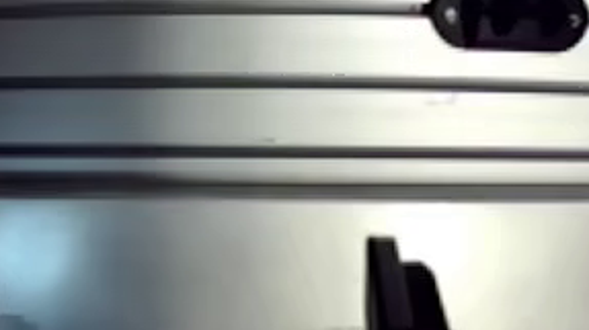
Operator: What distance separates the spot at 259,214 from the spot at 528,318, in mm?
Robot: Just about 224mm.
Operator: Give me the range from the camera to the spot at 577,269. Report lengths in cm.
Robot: The depth is 56.2cm.
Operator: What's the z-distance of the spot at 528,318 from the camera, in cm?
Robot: The depth is 57.8cm.
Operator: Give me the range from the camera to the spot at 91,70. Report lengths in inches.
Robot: That's 19.9in.
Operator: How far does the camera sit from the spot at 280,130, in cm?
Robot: About 52.4cm.
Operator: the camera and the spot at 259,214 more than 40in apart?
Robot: no
